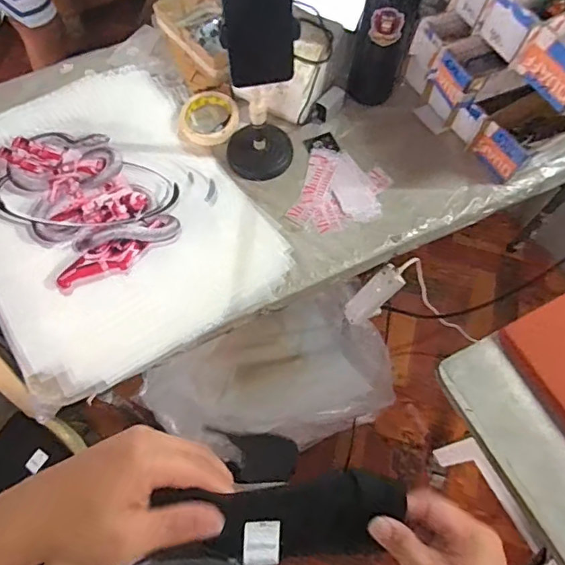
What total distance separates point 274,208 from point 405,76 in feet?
1.176

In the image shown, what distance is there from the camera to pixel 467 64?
2.620ft

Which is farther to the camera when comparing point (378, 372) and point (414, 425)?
point (414, 425)

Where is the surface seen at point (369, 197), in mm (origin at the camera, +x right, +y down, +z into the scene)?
(134, -136, 787)

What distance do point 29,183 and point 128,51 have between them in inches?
13.18

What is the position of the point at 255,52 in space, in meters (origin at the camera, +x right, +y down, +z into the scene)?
(-0.031, -0.264, 0.553)

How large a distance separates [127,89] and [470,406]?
752mm

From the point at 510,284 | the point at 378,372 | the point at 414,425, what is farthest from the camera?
the point at 510,284

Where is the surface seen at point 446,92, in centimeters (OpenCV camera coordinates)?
(24.9, -29.4, 76.7)

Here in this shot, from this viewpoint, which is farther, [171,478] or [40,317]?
[40,317]

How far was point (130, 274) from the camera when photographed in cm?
71.7

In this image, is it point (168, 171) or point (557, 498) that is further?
point (168, 171)

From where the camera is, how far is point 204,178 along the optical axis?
79.8 centimetres

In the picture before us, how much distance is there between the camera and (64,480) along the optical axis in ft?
1.056

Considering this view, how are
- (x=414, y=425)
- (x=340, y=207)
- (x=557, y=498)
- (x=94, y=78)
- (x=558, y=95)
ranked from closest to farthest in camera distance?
(x=557, y=498), (x=558, y=95), (x=340, y=207), (x=94, y=78), (x=414, y=425)

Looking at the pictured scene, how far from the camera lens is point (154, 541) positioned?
12.54 inches

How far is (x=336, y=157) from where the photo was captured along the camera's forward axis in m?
0.827

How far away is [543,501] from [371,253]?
14.53 inches

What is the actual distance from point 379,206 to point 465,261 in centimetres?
107.1

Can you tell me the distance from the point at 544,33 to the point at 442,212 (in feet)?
0.883

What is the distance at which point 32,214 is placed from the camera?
2.494 feet

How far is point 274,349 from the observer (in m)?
1.214

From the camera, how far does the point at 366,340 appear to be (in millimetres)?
1130
